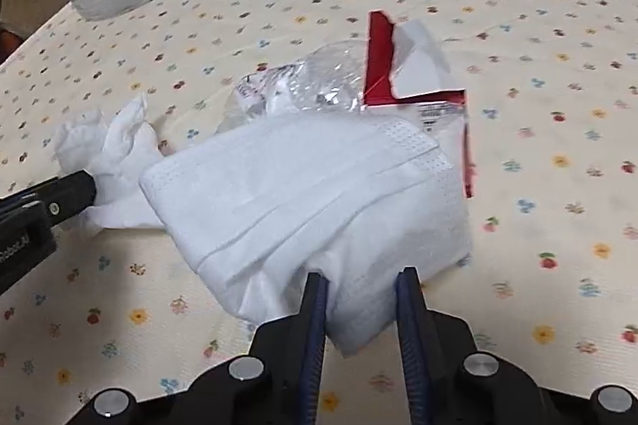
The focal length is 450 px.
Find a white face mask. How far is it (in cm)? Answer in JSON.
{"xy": [355, 199], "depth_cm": 14.1}
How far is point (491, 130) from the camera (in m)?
0.217
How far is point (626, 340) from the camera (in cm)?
13.9
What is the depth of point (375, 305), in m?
0.136
